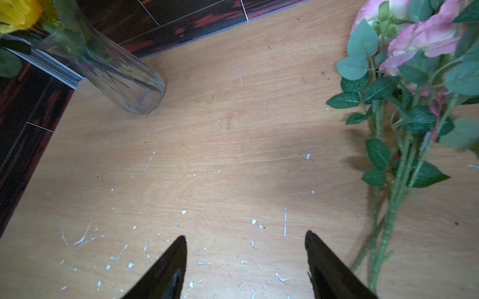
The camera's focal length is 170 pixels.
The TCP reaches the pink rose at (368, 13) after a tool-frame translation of 6.8 inches right, 5.5 inches up and 8.8 inches forward.
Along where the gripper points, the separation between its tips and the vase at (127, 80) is 11.4 inches.
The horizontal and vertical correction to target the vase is 9.2 inches left and 2.0 inches up.
